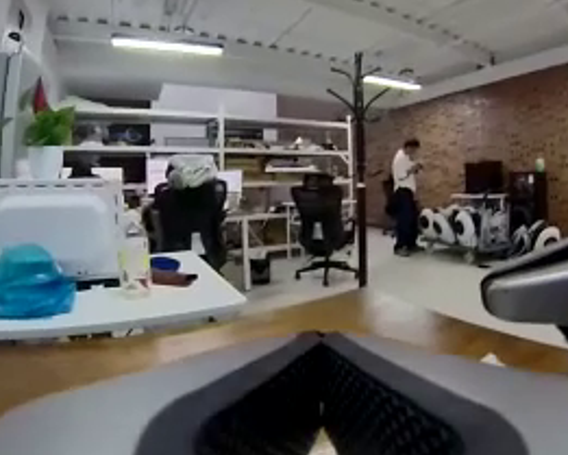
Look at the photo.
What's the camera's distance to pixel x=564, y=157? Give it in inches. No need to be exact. 125
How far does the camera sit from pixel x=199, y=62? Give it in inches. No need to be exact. 149
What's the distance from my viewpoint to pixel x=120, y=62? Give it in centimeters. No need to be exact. 344
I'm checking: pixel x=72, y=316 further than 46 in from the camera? No.
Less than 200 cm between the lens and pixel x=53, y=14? No.
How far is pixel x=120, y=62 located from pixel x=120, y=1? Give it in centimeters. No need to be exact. 95
